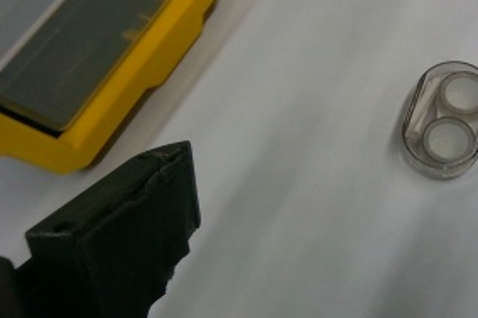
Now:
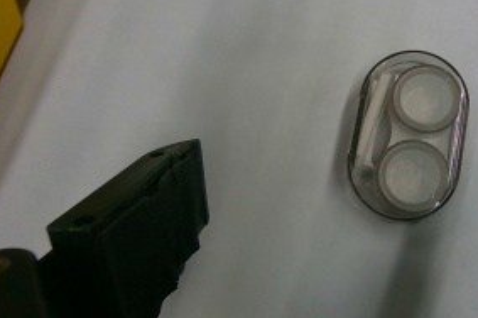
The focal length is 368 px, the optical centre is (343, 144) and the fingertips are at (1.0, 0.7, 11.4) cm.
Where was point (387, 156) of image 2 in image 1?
[432, 125]
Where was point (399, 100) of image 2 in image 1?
[444, 93]
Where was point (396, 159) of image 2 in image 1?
[437, 128]
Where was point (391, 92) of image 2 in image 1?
[438, 88]
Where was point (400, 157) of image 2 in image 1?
[440, 128]
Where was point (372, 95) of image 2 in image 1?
[425, 89]
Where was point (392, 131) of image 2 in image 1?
[438, 111]
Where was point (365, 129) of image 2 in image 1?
[418, 107]
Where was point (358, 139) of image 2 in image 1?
[412, 113]
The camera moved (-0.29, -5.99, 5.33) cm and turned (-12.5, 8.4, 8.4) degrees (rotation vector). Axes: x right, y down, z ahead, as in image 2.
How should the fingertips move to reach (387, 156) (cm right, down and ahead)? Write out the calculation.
Same point in image 1: (432, 125)
Lens distortion: small
With the camera's turn undone = (432, 125) rotated by (12.5, -8.4, -8.4) degrees = (369, 35)
Parallax in y = 35 - 156 = -121 px
Pixels from centre = 35 - 144 = -109 px
Depth = (focal length × move down - pixels from centre × move ahead) / parallax = (368 × (-5.99) - (-109) × 5.33) / (-121) = (-2204.32 - (-580.97)) / (-121) = -1623.35 / (-121) = 13.4 cm
Right of the camera = (x - centre x) × depth / focal length = (387 - 343) × 13.4 / 368 = 1.6 cm
Down from the camera = (y - centre y) × depth / focal length = (156 - 144) × 13.4 / 368 = 0.4 cm
From the fingertips = (right, down, depth) - fingertips = (1.6, 0.4, 13.4) - (1.0, 0.7, 11.4) = (0.6, -0.3, 2.0) cm
Between the fingers? no
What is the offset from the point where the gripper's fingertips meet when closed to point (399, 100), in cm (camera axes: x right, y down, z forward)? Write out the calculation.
Same point in image 1: (444, 93)
Lens distortion: small
With the camera's turn undone = (444, 93) rotated by (12.5, -8.4, -8.4) degrees = (377, -1)
Parallax in y = -1 - 100 = -101 px
Pixels from centre = -1 - 144 = -145 px
Depth = (focal length × move down - pixels from centre × move ahead) / parallax = (368 × (-5.99) - (-145) × 5.33) / (-101) = (-2204.32 - (-772.85)) / (-101) = -1431.47 / (-101) = 14.2 cm
Right of the camera = (x - centre x) × depth / focal length = (399 - 343) × 14.2 / 368 = 2.2 cm
Down from the camera = (y - centre y) × depth / focal length = (100 - 144) × 14.2 / 368 = -1.7 cm
From the fingertips = (right, down, depth) - fingertips = (2.2, -1.7, 14.2) - (1.0, 0.7, 11.4) = (1.2, -2.4, 2.8) cm
Between the fingers? no
